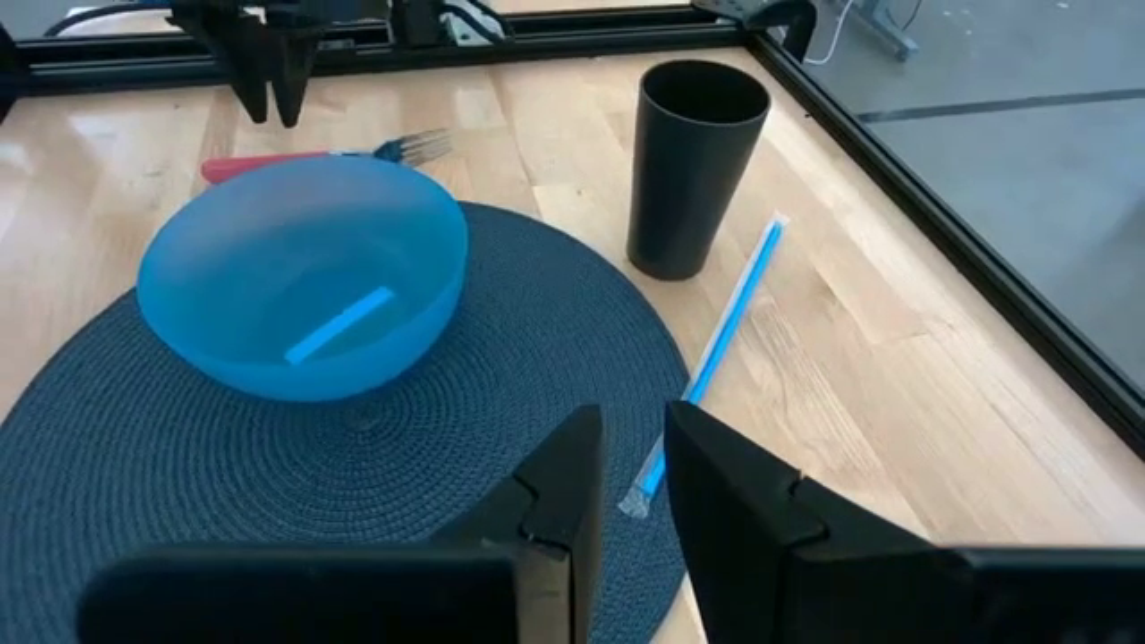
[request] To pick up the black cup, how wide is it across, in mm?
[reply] 65 millimetres
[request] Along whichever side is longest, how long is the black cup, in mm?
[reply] 141 millimetres
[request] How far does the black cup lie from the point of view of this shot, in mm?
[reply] 330 millimetres
